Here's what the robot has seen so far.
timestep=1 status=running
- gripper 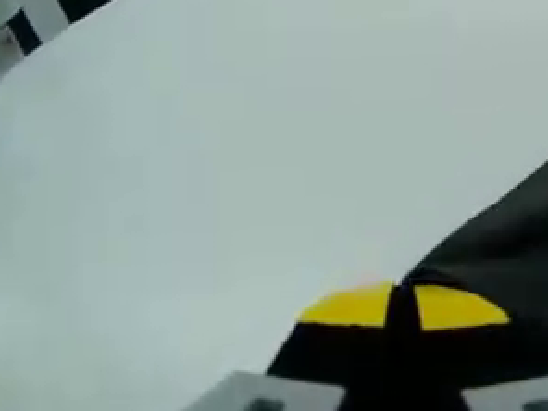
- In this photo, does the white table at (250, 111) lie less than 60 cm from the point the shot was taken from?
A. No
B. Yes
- B.
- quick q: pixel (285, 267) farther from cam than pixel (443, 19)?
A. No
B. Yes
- A.
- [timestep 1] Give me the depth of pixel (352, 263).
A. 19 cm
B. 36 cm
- A.
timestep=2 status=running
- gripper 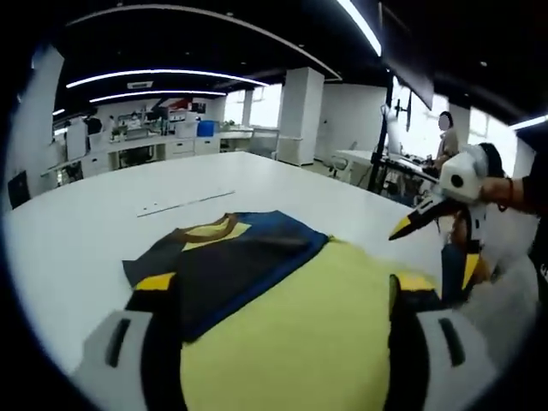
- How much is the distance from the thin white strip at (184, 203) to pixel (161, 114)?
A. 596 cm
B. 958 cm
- A.
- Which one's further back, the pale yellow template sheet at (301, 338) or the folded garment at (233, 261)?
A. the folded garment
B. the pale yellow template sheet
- A.
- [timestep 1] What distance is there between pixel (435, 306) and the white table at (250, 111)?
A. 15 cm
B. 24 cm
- B.
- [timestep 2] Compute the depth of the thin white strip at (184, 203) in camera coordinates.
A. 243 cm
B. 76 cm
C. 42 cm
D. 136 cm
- C.
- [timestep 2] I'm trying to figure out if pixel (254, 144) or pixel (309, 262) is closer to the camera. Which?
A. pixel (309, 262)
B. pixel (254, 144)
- A.
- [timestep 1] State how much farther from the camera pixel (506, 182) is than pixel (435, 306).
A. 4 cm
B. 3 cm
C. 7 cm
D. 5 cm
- C.
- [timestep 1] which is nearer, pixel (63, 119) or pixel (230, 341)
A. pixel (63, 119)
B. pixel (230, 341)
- B.
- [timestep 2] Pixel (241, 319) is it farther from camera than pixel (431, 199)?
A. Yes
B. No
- B.
